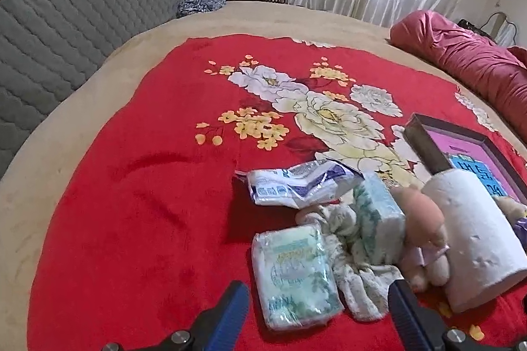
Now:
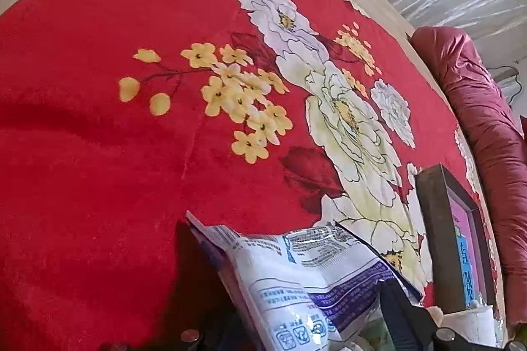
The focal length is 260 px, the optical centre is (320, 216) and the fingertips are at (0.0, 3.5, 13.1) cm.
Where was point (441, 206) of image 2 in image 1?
[424, 141]
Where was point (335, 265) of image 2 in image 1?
[313, 174]
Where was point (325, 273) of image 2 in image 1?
[307, 178]
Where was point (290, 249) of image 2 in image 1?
[287, 173]
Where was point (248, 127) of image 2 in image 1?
[263, 137]
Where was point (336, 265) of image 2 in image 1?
[313, 174]
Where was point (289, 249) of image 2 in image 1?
[286, 173]
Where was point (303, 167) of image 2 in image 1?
[300, 145]
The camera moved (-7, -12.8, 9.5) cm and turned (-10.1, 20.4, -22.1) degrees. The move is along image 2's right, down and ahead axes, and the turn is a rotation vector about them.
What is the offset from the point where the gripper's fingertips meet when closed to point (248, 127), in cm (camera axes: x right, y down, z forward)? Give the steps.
Match in image 1: (263, 137)
Lens distortion: small
Without the rotation = (263, 137) rotated by (10.1, -20.4, 22.1) degrees = (200, 28)
Parallax in y = 28 - 127 = -99 px
Pixels from centre = 28 - 216 = -188 px
Depth = (focal length × move down - pixels from centre × move ahead) / parallax = (260 × (-12.8) - (-188) × 9.5) / (-99) = (-3328 - (-1786)) / (-99) = -1542 / (-99) = 15.6 cm
Right of the camera ≈ -4.7 cm
Down from the camera ≈ -5.8 cm
From the fingertips = (right, down, depth) - fingertips = (-4.7, -5.8, 15.6) - (0.0, 3.5, 13.1) = (-4.7, -9.3, 2.5) cm
Between the fingers? no
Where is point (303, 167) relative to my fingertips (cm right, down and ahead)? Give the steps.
Match in image 1: (300, 145)
Lens distortion: small
Without the rotation = (300, 145) rotated by (10.1, -20.4, 22.1) degrees = (241, 63)
Parallax in y = 63 - 167 = -104 px
Pixels from centre = 63 - 216 = -153 px
Depth = (focal length × move down - pixels from centre × move ahead) / parallax = (260 × (-12.8) - (-153) × 9.5) / (-104) = (-3328 - (-1453.5)) / (-104) = -1874.5 / (-104) = 18.0 cm
Right of the camera = (x - centre x) × depth / focal length = (303 - 320) × 18.0 / 260 = -1.2 cm
Down from the camera = (y - centre y) × depth / focal length = (167 - 216) × 18.0 / 260 = -3.4 cm
From the fingertips = (right, down, depth) - fingertips = (-1.2, -3.4, 18.0) - (0.0, 3.5, 13.1) = (-1.2, -6.9, 4.9) cm
Between the fingers? no
